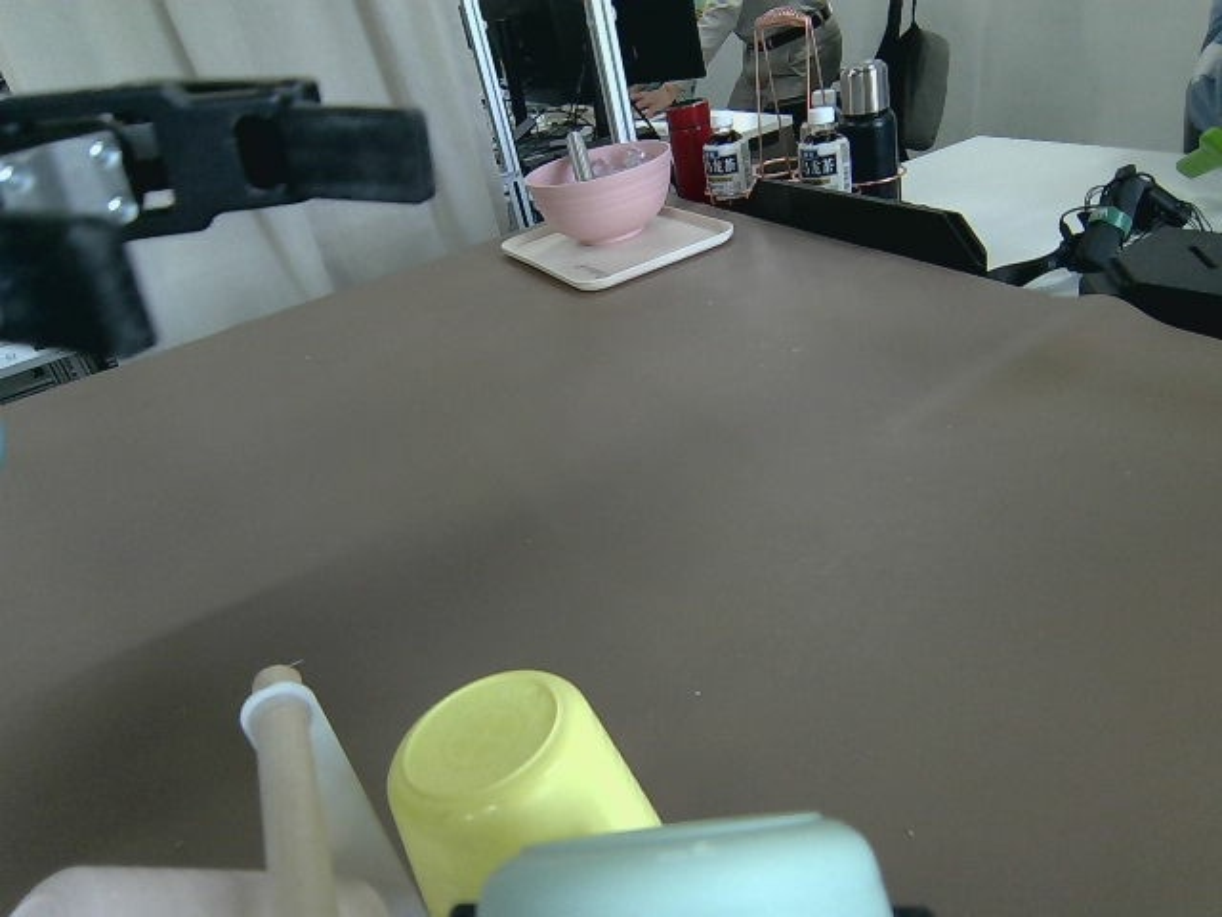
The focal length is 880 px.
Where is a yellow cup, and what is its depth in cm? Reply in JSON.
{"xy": [518, 774], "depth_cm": 22.1}
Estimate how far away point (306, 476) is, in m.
0.768
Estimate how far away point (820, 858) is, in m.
0.120
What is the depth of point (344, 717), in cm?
49.2
